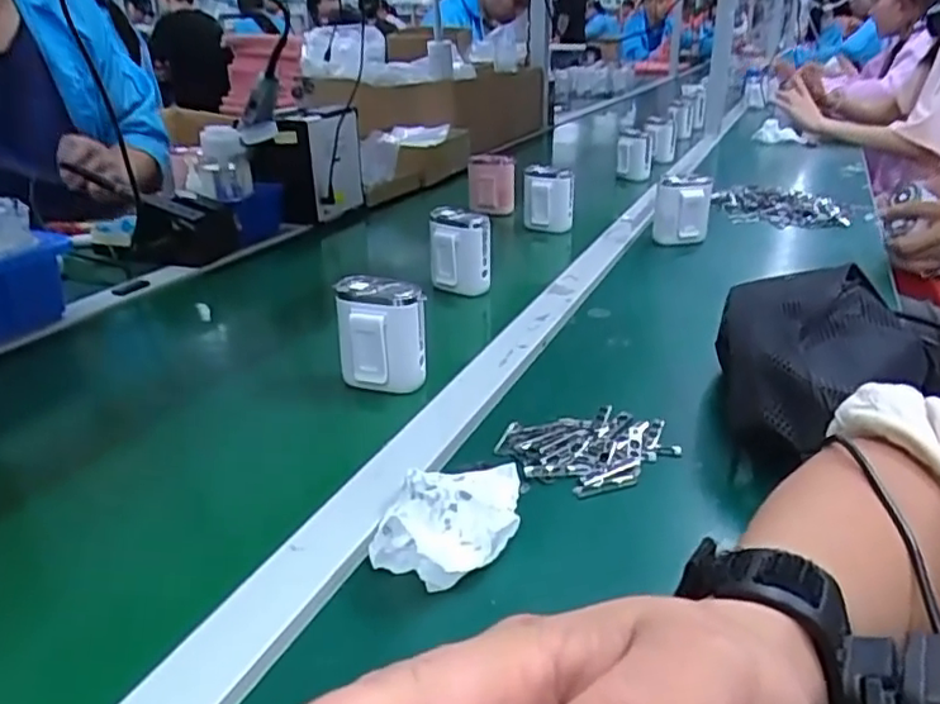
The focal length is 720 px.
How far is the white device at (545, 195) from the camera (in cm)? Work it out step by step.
Endpoints: (549, 165), (549, 233)
Real size ~ 9.3 cm
Size in the image = 233 - 165 = 68 px
Distance from the camera = focal length * real size / size in the image = 720 * 9.3 / 68 = 98.5 cm
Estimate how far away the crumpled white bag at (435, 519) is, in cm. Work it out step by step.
Endpoints: (377, 527), (519, 527)
Real size ~ 8.1 cm
Size in the image = 519 - 377 = 142 px
Distance from the camera = focal length * real size / size in the image = 720 * 8.1 / 142 = 41.1 cm
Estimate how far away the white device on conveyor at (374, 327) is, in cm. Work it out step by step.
Endpoints: (378, 276), (378, 392)
Real size ~ 9.1 cm
Size in the image = 392 - 276 = 116 px
Distance from the camera = focal length * real size / size in the image = 720 * 9.1 / 116 = 56.5 cm
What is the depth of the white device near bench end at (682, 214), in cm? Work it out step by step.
Endpoints: (682, 174), (682, 245)
Real size ~ 8.9 cm
Size in the image = 245 - 174 = 71 px
Distance from the camera = focal length * real size / size in the image = 720 * 8.9 / 71 = 90.3 cm
